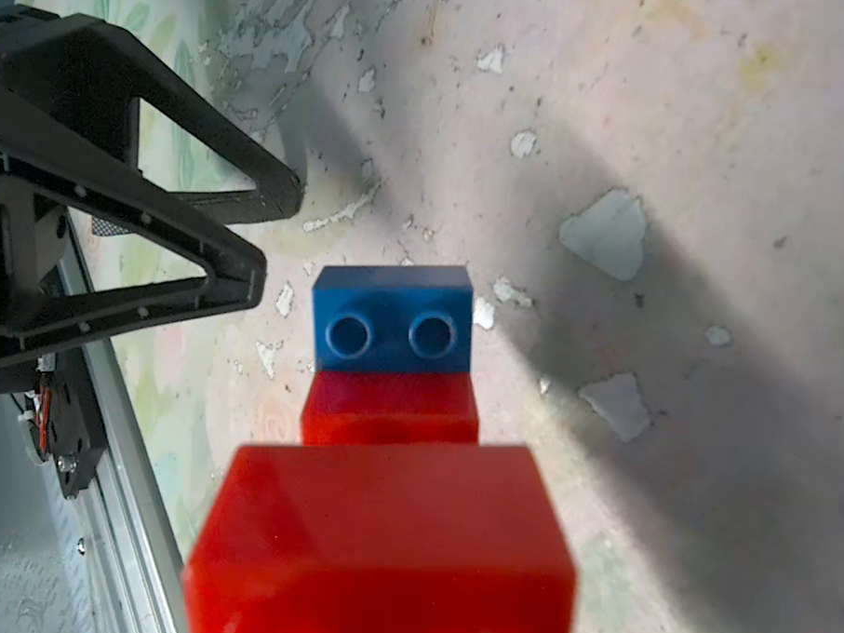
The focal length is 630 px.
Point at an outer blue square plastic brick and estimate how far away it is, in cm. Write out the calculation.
Position in the image: (390, 313)
Endpoints: (314, 319), (470, 319)
Size in pixels = 470 - 314 = 156 px
Actual size ~ 2.5 cm
Distance = focal length * actual size / size in pixels = 630 * 2.5 / 156 = 10.1 cm
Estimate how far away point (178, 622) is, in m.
0.306
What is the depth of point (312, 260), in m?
0.219
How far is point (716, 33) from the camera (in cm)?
12.3
